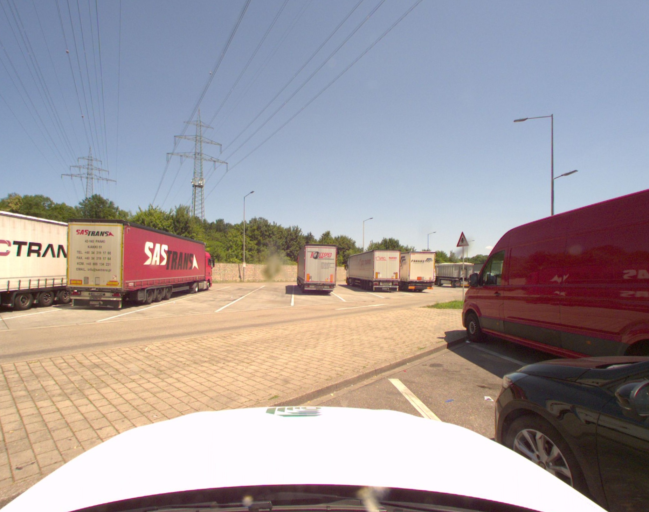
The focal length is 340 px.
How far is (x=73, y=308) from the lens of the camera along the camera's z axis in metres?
14.3

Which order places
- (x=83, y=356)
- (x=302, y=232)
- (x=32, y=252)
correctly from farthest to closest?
(x=302, y=232) → (x=32, y=252) → (x=83, y=356)

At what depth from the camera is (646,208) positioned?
4360 mm

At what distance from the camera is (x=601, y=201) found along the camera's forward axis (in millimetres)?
5048

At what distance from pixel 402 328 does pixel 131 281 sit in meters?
12.4

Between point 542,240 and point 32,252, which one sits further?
point 32,252

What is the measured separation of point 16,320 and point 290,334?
1051cm

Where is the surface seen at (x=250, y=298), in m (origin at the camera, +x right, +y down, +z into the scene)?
(-5.20, 2.86, 22.69)

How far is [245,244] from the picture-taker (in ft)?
169

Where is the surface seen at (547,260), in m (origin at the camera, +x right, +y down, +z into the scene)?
(3.54, 0.09, 5.91)

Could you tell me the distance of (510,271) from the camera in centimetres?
698

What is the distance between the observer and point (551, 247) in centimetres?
589

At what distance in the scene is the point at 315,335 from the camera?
321 inches

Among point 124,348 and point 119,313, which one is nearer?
point 124,348

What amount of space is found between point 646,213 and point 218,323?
10085 mm

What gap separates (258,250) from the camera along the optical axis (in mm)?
55353

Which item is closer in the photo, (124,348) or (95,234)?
(124,348)

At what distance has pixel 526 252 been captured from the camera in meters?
6.53

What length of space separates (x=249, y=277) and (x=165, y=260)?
30097mm

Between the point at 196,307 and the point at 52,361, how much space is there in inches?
468

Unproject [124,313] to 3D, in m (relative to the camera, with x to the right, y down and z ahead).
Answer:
(-8.53, 2.42, 13.42)

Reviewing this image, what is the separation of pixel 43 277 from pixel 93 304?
288 cm

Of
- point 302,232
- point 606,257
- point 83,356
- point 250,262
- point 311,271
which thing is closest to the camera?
point 606,257
